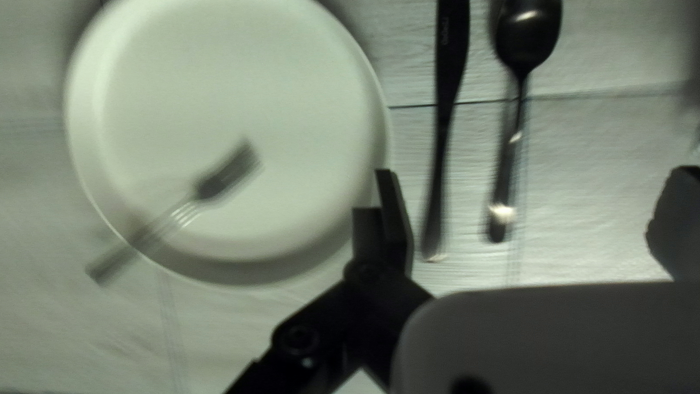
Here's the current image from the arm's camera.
the plate near (223, 71) ↔ the surface at (353, 337) distance:
11.0 in.
larger camera distance the plate near (223, 71) or the surface at (698, 227):
The plate near (223, 71).
camera proximity the surface at (664, 349) vs the knife near (451, 38):
The surface at (664, 349).
more distant of the surface at (399, 371) / the surface at (146, 114):
The surface at (146, 114).
the surface at (416, 67) distance from viewpoint:
12.5 in.
range the surface at (146, 114) to the knife near (451, 38):
9.4 in.
the surface at (353, 337) observed depth:
4.1 in.
